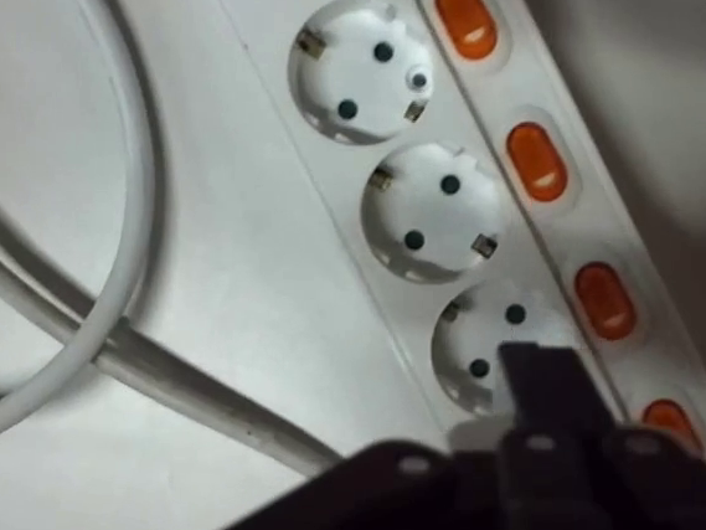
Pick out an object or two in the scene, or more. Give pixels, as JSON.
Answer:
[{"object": "loose cable", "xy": [139, 176]}]

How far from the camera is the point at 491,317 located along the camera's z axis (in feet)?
0.84

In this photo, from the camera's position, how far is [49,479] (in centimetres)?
30.1

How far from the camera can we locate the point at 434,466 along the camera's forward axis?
0.393ft

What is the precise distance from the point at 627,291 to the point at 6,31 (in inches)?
8.03

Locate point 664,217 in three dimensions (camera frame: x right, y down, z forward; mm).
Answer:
(95, -14, 274)

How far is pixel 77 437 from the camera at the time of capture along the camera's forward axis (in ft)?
0.98

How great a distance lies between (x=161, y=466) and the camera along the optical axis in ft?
0.97

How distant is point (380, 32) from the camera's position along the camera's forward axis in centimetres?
25.0

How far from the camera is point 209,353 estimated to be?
0.29m

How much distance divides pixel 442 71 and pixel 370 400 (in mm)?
106

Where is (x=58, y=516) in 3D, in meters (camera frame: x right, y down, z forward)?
(-0.097, 0.084, 0.302)

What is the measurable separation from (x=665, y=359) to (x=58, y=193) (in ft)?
0.63

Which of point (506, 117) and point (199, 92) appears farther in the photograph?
point (199, 92)

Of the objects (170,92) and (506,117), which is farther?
(170,92)

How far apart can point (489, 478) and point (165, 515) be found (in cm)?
19.6

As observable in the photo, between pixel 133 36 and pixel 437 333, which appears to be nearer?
pixel 437 333

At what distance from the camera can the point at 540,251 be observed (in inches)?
9.64
